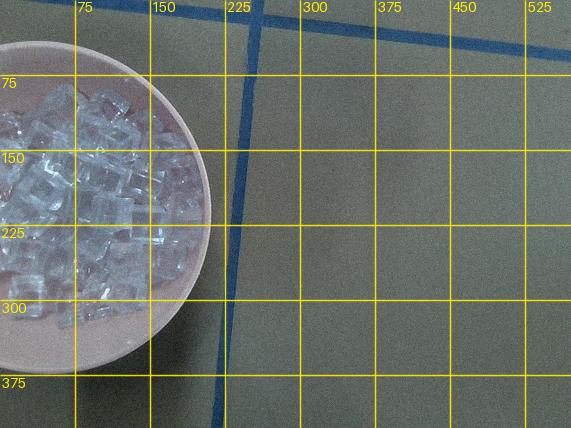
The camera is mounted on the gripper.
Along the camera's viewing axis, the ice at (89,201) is 29.0 centimetres out.
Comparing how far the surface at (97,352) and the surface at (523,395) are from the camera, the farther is the surface at (523,395).
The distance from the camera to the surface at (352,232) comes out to 35.7 centimetres.
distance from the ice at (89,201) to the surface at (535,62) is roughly 37.8 centimetres
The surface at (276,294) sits 35.8 centimetres from the camera.
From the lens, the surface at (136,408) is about 35.9 centimetres away.
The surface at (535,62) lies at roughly 35.3 centimetres from the camera.
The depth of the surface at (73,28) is 33.8 centimetres.
